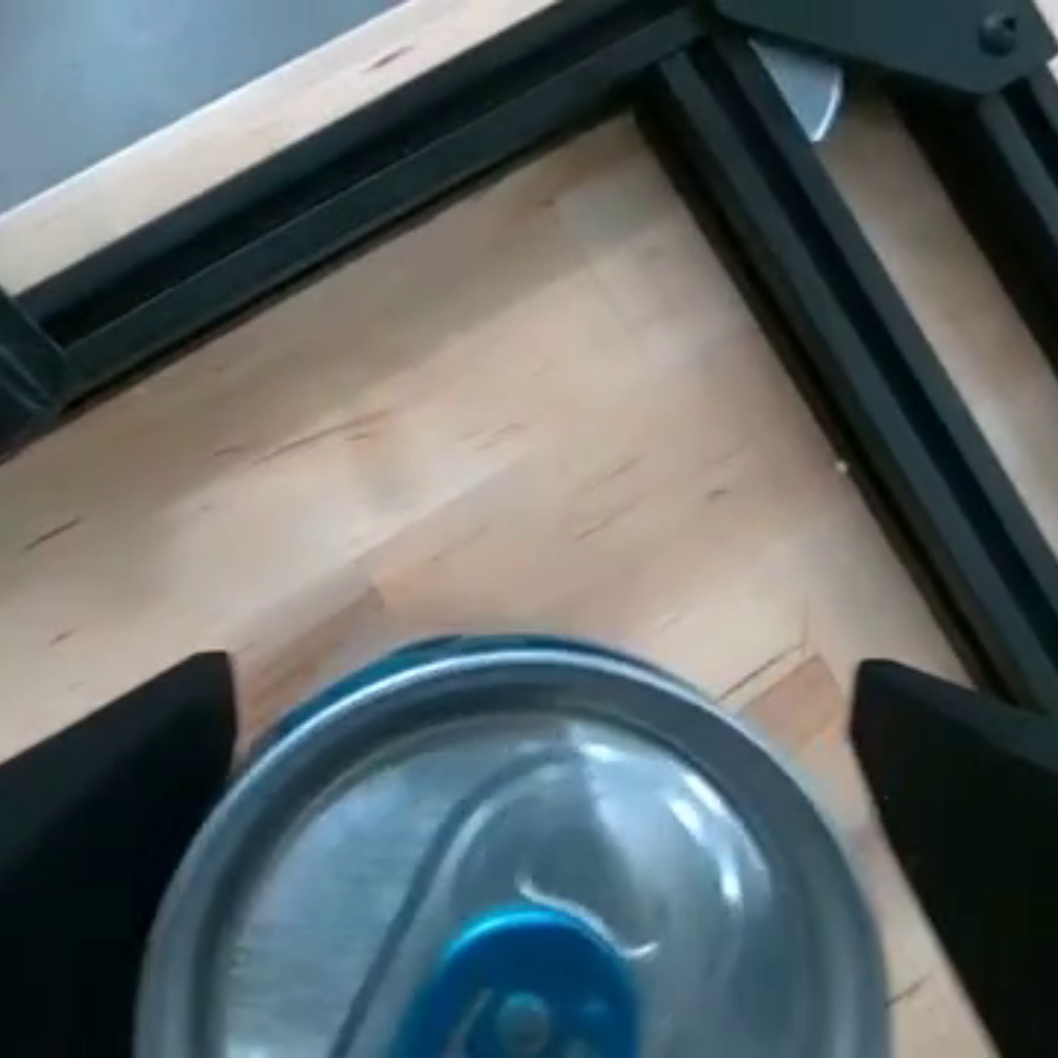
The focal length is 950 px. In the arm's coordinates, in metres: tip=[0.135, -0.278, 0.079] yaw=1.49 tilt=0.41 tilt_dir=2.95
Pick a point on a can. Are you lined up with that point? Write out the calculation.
Can: pixel (515, 868)
Spot straight below the gripper: (570, 691)
Error right in the image ≈ -0.010 m
Error up in the image ≈ -0.008 m
Image right, in the arm's axes = (cos(yaw), sin(yaw)) = (cos(1.49), sin(1.49)) = (0.081, 0.997)
Image up, in the arm's axes = (-sin(yaw), cos(yaw)) = (-0.997, 0.081)
Move = error right × image right + error up × image up = -0.010 × (0.081, 0.997) + (-0.008) × (-0.997, 0.081) = (0.007, -0.011) m
Goal = tip + move = (0.135, -0.278) + (0.007, -0.011) = (0.142, -0.289) m
Length of the move = √(0.007² + (-0.011)²) = 0.013 m
Lined up (within 0.02 m)? 0.013 < 0.02, so yes
